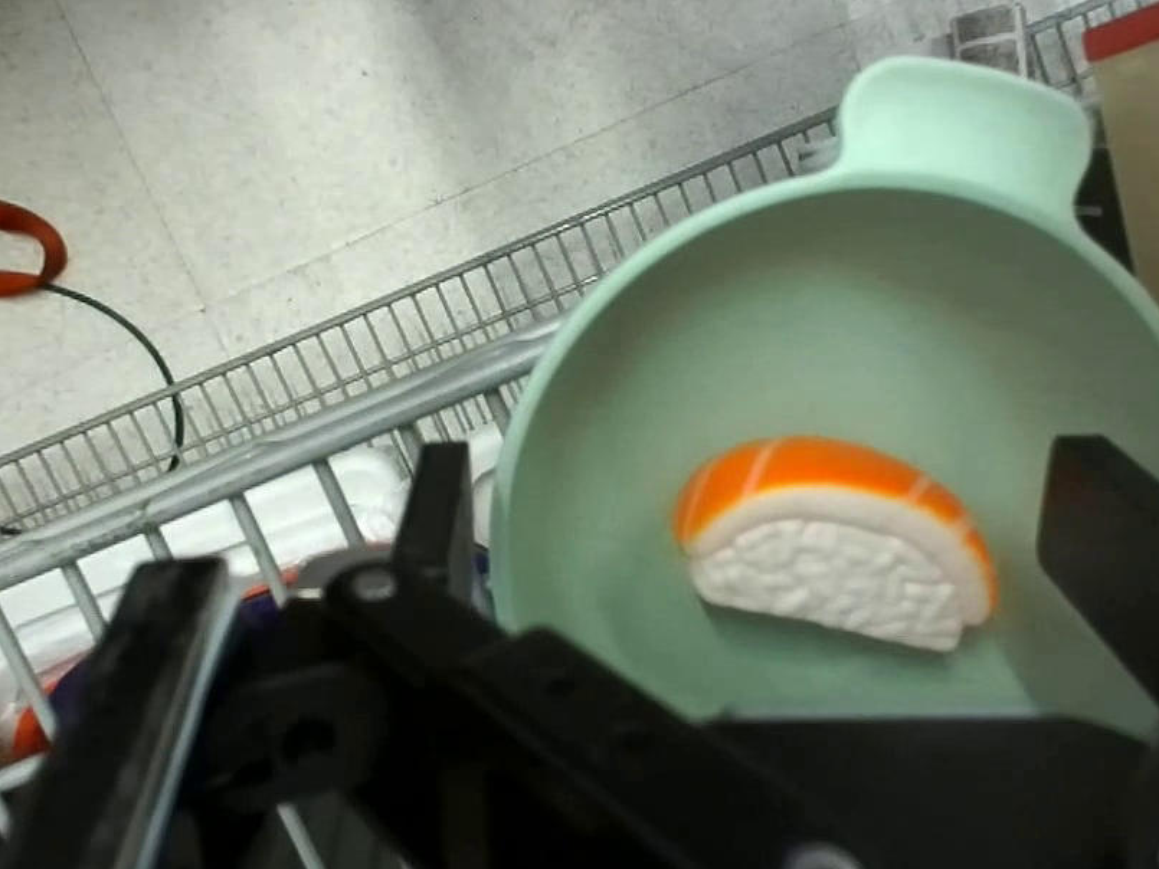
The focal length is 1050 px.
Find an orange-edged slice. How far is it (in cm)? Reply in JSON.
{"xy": [827, 537], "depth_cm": 19.1}
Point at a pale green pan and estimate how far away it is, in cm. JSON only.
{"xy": [884, 307], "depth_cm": 18.1}
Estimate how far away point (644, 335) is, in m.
0.18
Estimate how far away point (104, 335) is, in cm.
92.6
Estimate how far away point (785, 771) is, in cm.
8.7
